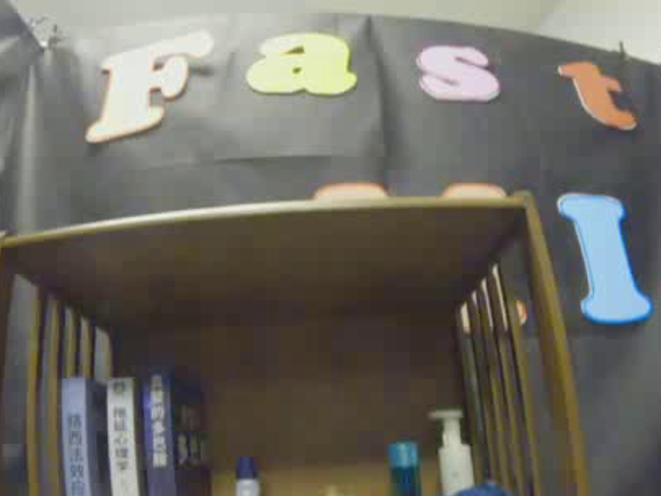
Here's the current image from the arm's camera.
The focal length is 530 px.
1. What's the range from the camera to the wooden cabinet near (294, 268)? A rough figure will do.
66 cm
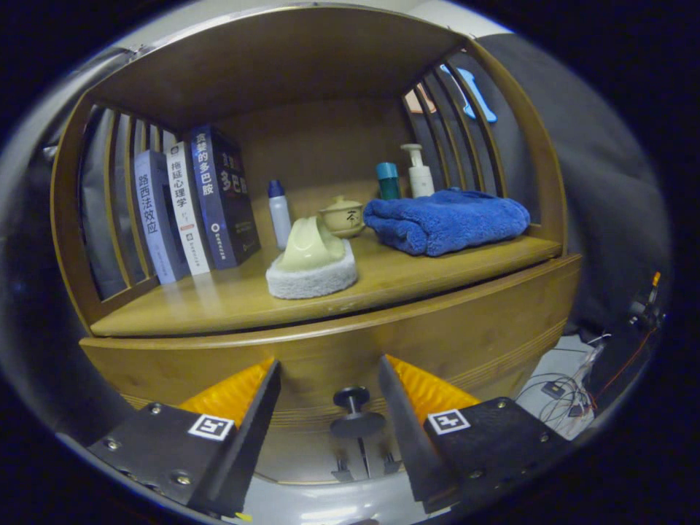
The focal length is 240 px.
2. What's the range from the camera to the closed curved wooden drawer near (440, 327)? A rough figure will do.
15 cm
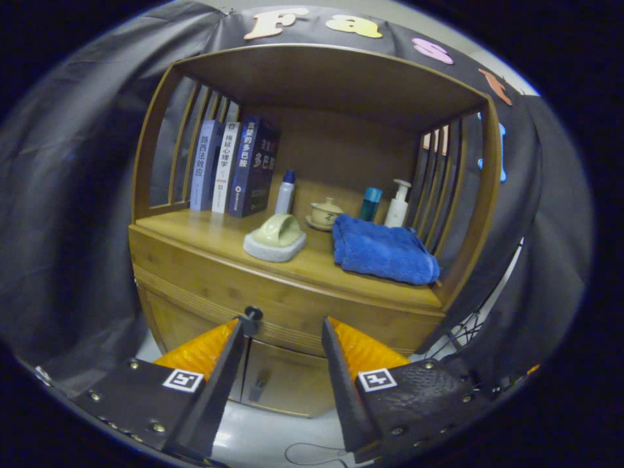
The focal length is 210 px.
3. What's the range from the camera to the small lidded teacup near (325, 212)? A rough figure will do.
50 cm
